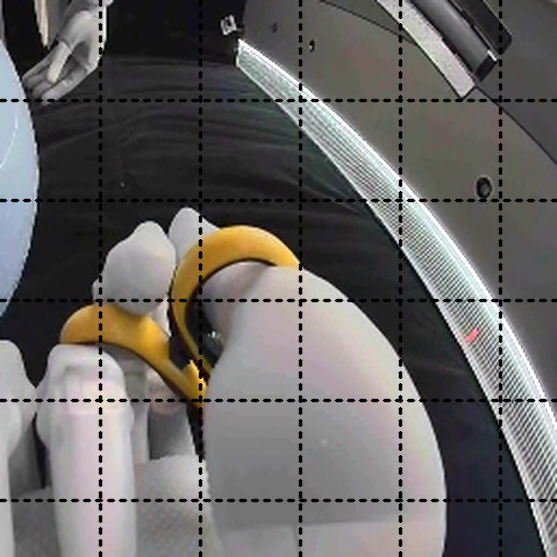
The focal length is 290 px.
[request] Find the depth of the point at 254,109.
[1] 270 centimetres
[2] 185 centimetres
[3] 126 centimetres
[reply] [2]
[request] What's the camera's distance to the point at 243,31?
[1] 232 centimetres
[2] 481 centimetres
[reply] [1]
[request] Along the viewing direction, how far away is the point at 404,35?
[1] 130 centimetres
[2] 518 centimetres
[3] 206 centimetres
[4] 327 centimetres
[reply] [1]
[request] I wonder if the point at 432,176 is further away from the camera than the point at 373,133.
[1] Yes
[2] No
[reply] [2]
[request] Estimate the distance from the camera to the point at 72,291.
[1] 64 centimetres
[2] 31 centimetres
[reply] [1]
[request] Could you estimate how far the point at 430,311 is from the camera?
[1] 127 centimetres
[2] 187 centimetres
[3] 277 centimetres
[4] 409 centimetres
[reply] [1]
